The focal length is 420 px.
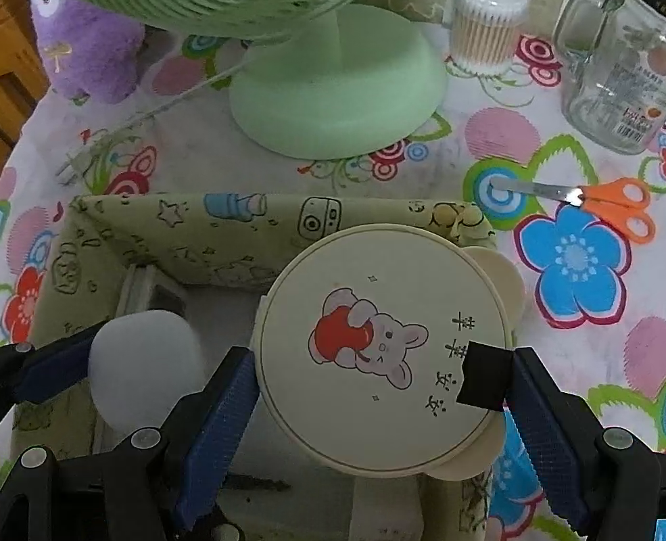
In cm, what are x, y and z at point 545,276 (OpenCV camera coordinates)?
(13.0, 0.5, 23.1)

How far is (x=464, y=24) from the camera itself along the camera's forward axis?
26.3 cm

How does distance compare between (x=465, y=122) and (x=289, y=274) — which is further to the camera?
(x=465, y=122)

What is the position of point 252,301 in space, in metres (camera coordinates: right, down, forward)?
(-0.047, 0.018, 0.240)

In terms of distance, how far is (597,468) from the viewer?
0.202 feet

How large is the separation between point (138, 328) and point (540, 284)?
0.710 feet

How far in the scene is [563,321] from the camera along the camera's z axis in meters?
0.220

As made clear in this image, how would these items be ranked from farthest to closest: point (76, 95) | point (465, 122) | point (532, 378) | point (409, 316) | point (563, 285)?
point (76, 95)
point (465, 122)
point (563, 285)
point (409, 316)
point (532, 378)

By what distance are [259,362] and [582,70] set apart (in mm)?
283

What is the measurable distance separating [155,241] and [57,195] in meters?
0.208

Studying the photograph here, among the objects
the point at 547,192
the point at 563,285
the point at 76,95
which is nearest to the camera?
the point at 563,285

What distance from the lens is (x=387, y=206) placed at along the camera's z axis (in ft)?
0.491

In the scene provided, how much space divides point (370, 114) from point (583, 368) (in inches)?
8.55

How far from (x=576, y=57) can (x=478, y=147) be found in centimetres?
11.0

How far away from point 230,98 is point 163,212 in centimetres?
18.3

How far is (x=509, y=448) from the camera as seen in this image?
19.9 cm

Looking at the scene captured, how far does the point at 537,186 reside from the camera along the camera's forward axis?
25.4 cm

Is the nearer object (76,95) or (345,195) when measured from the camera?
(345,195)

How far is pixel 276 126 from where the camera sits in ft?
0.935

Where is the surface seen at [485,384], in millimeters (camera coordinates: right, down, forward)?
(41, 32, 105)

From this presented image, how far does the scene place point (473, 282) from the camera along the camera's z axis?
114 millimetres

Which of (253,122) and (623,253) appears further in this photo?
(253,122)

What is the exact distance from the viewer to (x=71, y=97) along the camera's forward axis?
13.85 inches
